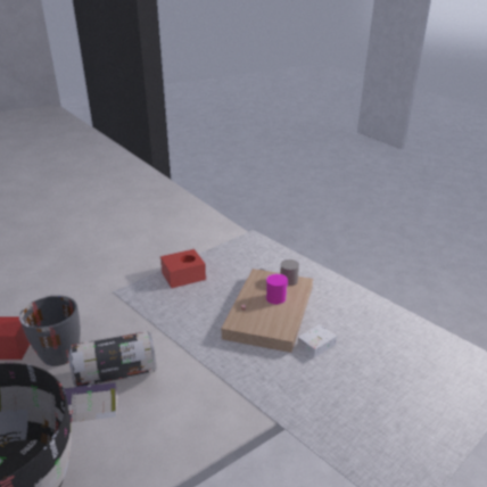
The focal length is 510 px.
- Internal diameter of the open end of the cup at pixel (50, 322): 78mm
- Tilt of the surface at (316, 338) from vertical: 90 deg
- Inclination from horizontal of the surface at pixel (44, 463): 87 deg
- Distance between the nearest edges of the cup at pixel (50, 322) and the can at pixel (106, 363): 10mm
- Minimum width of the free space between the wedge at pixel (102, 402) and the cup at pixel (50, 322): 70mm
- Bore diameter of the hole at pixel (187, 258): 32mm
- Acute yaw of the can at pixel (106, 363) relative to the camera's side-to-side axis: 16 deg
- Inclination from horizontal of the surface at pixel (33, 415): 74 deg
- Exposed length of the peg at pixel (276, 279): 43mm
